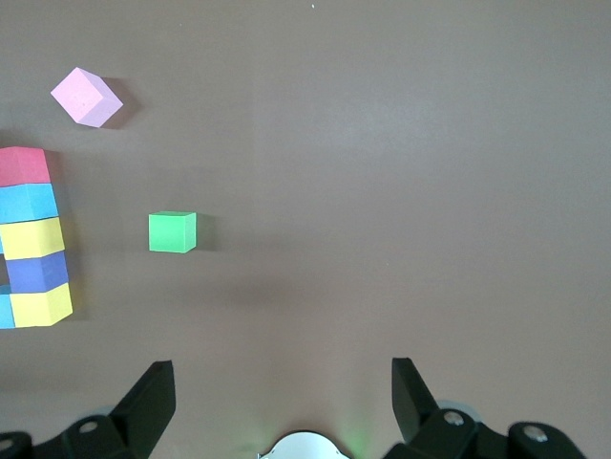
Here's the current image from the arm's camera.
Q: What is the depth value of the spot at pixel (258, 404)? Measure in centimeters. Just the number.
A: 71.5
Q: How much further away from here is the spot at pixel (460, 278) than the spot at pixel (125, 420)? Measure in centimeters. Just the number.
A: 55.5
Q: From the camera, how far is the spot at pixel (250, 365)? Measure in centimeters. Just the number.
A: 70.2
Q: Please tell me the depth of the spot at pixel (200, 331) as seen from the camera. Measure in centimeters. Just the number.
A: 69.2
Q: If I'm looking through this camera, how far away is the spot at pixel (136, 306)? Measure in centimeters. Just the number.
A: 68.6
Q: Estimate, in the real 3D scene, the distance from the spot at pixel (125, 420) to the spot at pixel (198, 125). Measure in centimeters. Just the number.
A: 58.6
Q: What's the z-distance of the spot at pixel (198, 125) from the camera? Measure in centimeters. Just the number.
A: 63.2
Q: Measure the straight-line distance from the spot at pixel (460, 278) to the spot at pixel (200, 331). Measure in centimeters. Just the number.
A: 49.1
